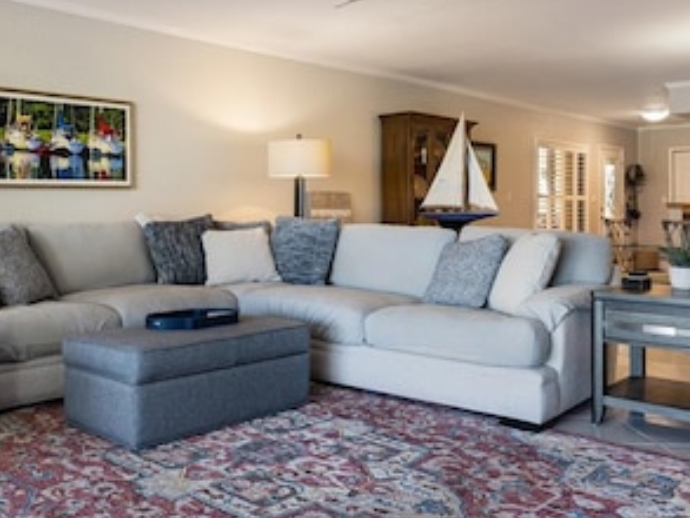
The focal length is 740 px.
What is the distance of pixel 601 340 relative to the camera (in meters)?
3.51

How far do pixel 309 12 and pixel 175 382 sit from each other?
305 centimetres

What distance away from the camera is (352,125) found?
7085 millimetres

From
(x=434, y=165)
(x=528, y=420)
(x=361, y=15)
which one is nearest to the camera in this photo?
(x=528, y=420)

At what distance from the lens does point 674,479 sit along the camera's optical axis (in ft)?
9.38

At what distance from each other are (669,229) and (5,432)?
4.87m

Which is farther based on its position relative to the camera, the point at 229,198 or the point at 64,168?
the point at 229,198

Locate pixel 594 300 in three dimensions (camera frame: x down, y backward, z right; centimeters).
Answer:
(18, -348, 108)

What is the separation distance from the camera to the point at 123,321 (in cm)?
375

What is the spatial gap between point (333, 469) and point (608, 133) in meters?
10.1

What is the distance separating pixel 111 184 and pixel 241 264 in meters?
1.13

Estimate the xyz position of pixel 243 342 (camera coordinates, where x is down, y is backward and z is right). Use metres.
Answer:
(0.37, -3.25, -0.46)

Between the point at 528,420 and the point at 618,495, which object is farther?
the point at 528,420

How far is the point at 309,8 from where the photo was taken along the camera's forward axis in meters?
4.92

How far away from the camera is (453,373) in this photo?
361 centimetres

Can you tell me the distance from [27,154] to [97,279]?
0.97 metres

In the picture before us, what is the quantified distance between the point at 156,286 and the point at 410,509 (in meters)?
2.51

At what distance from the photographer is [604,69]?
7.40m

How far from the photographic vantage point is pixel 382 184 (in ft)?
24.5

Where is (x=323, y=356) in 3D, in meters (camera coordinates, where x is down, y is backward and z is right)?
(0.53, -4.06, -0.13)

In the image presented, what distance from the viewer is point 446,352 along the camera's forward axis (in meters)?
3.61

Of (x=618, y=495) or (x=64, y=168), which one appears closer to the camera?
(x=618, y=495)

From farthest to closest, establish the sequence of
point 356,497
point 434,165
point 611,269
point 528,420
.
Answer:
point 434,165 → point 611,269 → point 528,420 → point 356,497
